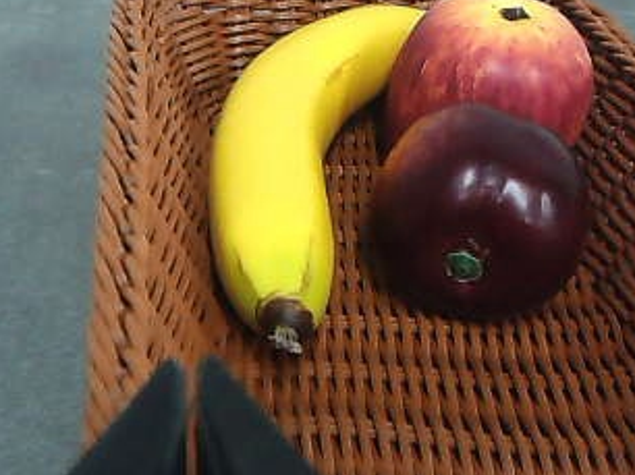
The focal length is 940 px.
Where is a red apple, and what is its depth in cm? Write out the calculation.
Pixel: (501, 50)
Edge pixels: (395, 67), (590, 67)
Span in pixels = 590 − 395 = 195 px
Actual span ≈ 6.5 cm
Depth = focal length × actual span ÷ span in pixels = 940 × 6.5 ÷ 195 = 31.3 cm
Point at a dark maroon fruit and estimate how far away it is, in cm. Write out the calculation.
Pixel: (478, 216)
Edge pixels: (377, 191), (587, 233)
Span in pixels = √((587 − 377)² + (233 − 191)²) = 214 px
Actual span ≈ 6.1 cm
Depth = focal length × actual span ÷ span in pixels = 940 × 6.1 ÷ 214 = 26.8 cm
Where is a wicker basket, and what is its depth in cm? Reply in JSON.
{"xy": [606, 461], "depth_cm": 25.2}
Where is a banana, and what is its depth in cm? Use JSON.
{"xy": [289, 102], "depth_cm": 31.9}
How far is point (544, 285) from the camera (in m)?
0.28
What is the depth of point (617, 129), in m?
0.33
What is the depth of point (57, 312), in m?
0.30
